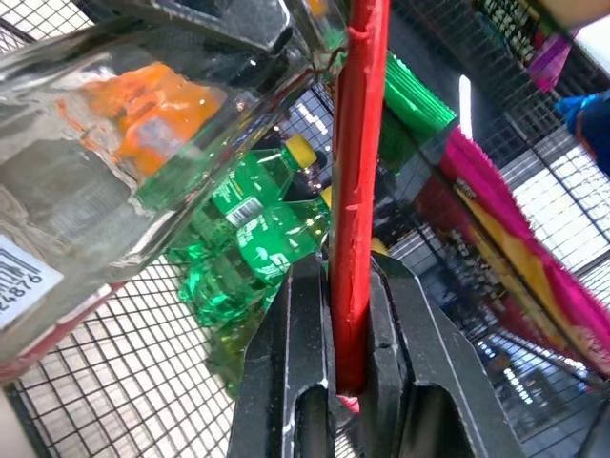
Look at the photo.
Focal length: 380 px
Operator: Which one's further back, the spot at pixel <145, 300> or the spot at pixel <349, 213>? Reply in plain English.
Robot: Measured from the camera, the farther of the spot at pixel <145, 300> and the spot at pixel <349, 213> is the spot at pixel <145, 300>.
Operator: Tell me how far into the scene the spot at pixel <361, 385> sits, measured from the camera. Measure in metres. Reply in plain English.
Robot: The picture puts the spot at pixel <361, 385> at a depth of 0.070 m.
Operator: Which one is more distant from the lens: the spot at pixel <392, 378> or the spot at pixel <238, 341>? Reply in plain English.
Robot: Out of the spot at pixel <392, 378> and the spot at pixel <238, 341>, the one further from the camera is the spot at pixel <238, 341>.
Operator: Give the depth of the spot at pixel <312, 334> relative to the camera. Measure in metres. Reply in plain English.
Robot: From the viewpoint of this photo, the spot at pixel <312, 334> is 0.065 m away.
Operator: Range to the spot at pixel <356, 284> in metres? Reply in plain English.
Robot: From the viewpoint of this photo, the spot at pixel <356, 284> is 0.067 m away.
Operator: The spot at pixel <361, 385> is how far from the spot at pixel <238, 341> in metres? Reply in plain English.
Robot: The actual distance between the spot at pixel <238, 341> and the spot at pixel <361, 385> is close to 0.243 m.
